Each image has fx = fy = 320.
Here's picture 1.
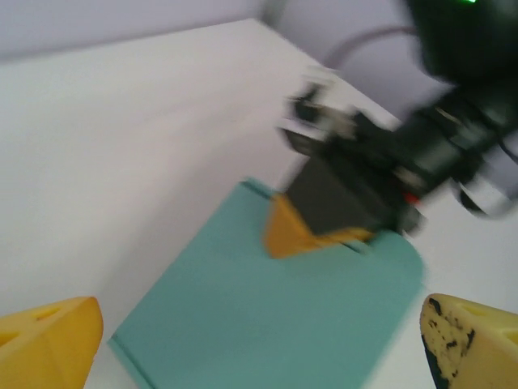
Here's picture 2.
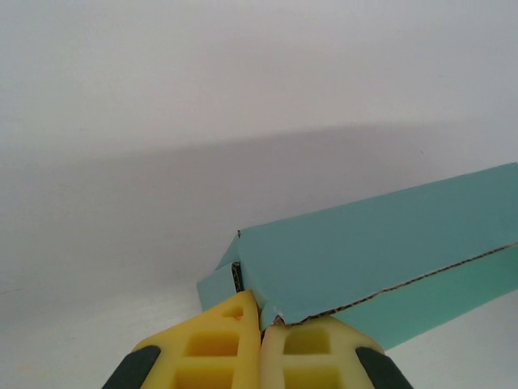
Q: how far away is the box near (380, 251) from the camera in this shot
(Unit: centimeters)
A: About 9.8 centimeters.
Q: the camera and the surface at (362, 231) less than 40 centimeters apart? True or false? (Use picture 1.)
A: True.
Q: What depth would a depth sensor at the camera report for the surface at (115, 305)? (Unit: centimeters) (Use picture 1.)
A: Maybe 26.0 centimeters.
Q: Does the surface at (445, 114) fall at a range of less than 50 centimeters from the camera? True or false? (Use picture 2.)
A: True.
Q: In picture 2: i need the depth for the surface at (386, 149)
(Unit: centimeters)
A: 24.8 centimeters, roughly.
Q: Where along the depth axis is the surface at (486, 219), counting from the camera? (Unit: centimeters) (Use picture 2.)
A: Approximately 11.7 centimeters.
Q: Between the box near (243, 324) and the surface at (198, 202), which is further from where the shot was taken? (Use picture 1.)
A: The surface at (198, 202) sits farther back.
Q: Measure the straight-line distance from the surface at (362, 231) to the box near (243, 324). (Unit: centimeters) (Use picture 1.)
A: Roughly 9.8 centimeters in a straight line.
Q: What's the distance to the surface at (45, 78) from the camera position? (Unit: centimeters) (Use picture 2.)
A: Looks like 19.0 centimeters.
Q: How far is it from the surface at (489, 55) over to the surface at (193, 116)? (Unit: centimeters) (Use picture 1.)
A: Close to 33.9 centimeters.
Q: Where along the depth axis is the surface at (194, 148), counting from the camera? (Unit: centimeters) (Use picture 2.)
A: Roughly 20.5 centimeters from the viewpoint.
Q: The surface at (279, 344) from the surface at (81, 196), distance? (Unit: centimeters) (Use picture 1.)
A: About 23.5 centimeters, straight-line.
